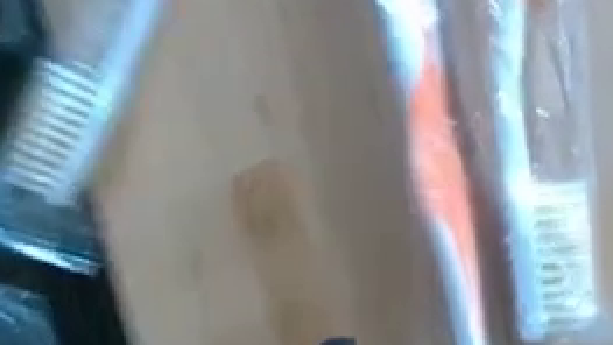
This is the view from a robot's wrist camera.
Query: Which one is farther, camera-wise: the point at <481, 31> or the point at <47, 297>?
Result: The point at <47, 297>.
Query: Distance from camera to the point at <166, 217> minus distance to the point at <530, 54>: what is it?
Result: 3.6 cm.
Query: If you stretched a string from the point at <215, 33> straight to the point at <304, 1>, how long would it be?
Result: 2.3 cm.
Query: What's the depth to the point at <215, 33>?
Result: 18.1 cm.
